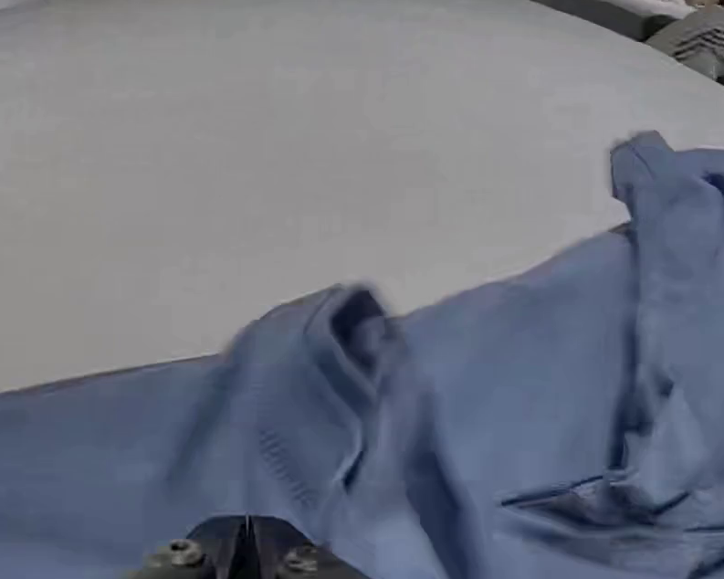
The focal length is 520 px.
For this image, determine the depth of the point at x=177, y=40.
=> 0.509 meters
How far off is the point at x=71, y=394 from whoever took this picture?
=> 0.151 meters
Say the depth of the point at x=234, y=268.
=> 0.208 meters
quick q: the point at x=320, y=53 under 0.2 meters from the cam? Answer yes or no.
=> no
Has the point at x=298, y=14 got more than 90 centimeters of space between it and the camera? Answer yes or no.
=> no
